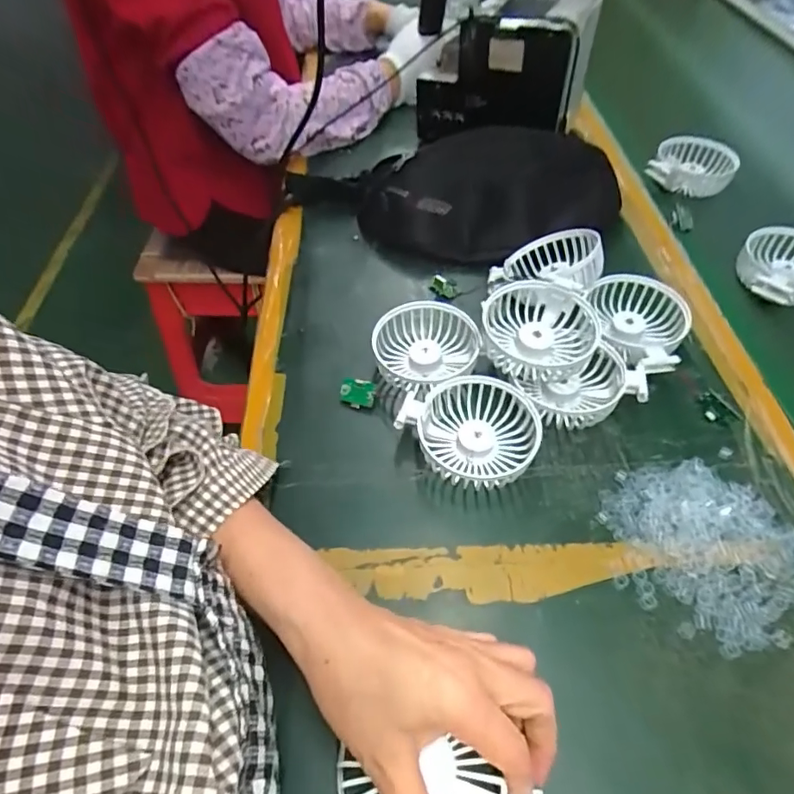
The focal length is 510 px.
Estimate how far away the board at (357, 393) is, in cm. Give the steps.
Edge pixels: (339, 393), (375, 393)
Actual size ≈ 3.1 cm
Size in the image = 375 - 339 = 36 px
Depth = focal length · actual size / size in the image = 510 · 3.1 / 36 = 43.9 cm
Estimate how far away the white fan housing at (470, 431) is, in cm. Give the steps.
Edge pixels: (416, 431), (542, 431)
Actual size ≈ 9.7 cm
Size in the image = 542 - 416 = 126 px
Depth = focal length · actual size / size in the image = 510 · 9.7 / 126 = 39.3 cm
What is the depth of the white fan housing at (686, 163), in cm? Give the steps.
Edge pixels: (645, 167), (739, 166)
Actual size ≈ 11.3 cm
Size in the image = √((739 - 645)² + (167 - 166)²) = 94 px
Depth = focal length · actual size / size in the image = 510 · 11.3 / 94 = 61.3 cm
